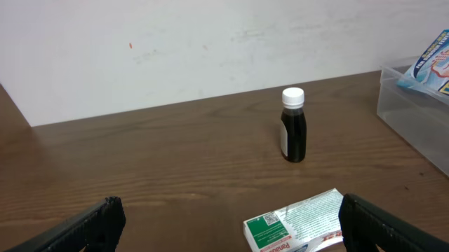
Prompt: What side-to-side motion aligns the claw with the bottle, in cm? Return JSON. Use signs: + is right.
Response: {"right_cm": 9.8}

Prompt: Tell me how far into the scene the bottle sits, measured from the camera. Use cm. Return JSON.
Response: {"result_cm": 32.9}

Prompt: From the wrist camera view, how far is the container at 412,109 from the fingertips, in cm? Return JSON.
Response: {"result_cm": 37.3}

